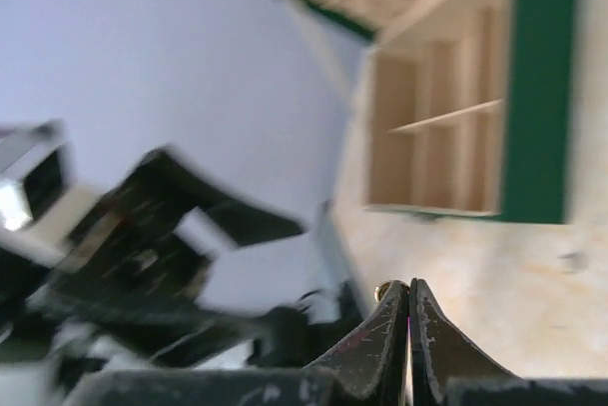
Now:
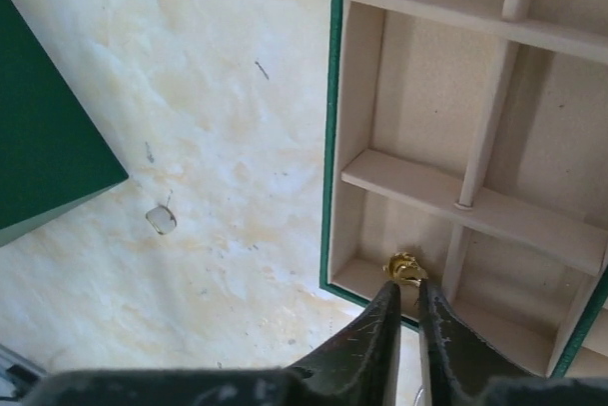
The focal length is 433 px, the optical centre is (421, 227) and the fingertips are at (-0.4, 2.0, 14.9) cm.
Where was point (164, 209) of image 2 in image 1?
[578, 258]
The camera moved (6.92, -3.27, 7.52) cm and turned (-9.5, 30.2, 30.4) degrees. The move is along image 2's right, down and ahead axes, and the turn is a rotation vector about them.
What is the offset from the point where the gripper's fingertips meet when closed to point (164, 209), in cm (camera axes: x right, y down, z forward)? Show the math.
Match in image 1: (578, 258)
Lens distortion: small
Corrected for the turn = (578, 258) rotated by (9.5, -30.2, -30.4) degrees = (328, 166)
Parallax in x = 328 - 164 = 164 px
Pixels from centre = 328 - 421 = -93 px
Depth = (focal length * move right - pixels from centre * move ahead) / parallax = (433 * 6.92 - (-93) * 7.52) / 164 = (2996.36 - (-699.36)) / 164 = 3695.72 / 164 = 22.5 cm
Right of the camera: about -13.5 cm
Down from the camera: about -1.0 cm
Offset = (right, down, depth) - fingertips = (-13.5, -1.0, 22.5) - (-0.4, 2.0, 14.9) = (-13.1, -3.0, 7.6) cm
Between the fingers? no
